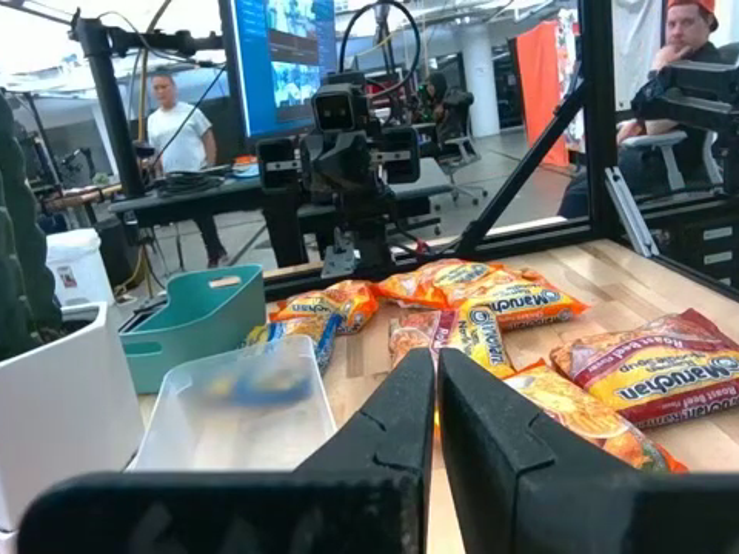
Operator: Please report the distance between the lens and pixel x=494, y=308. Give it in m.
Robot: Approximately 0.524m
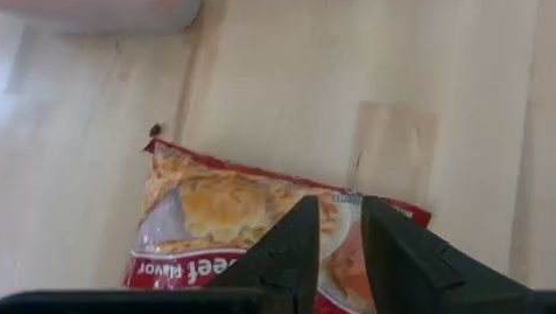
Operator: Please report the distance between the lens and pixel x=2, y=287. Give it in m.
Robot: Approximately 0.229m
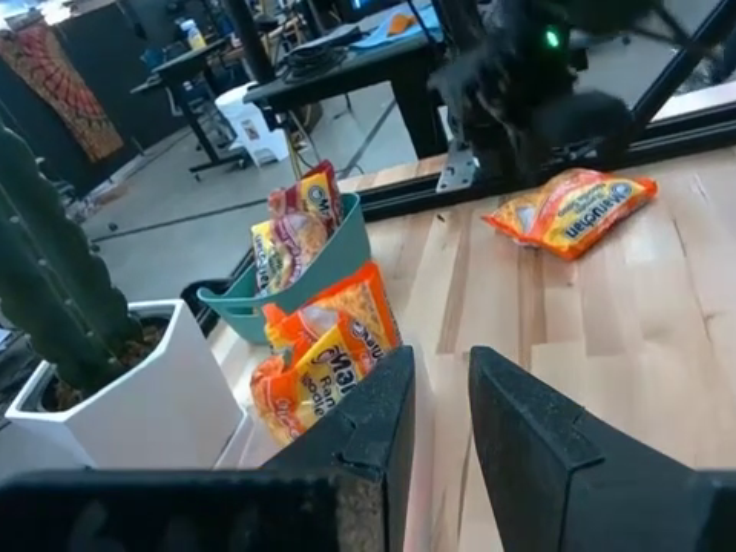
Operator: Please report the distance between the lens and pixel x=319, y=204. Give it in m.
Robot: Approximately 0.611m
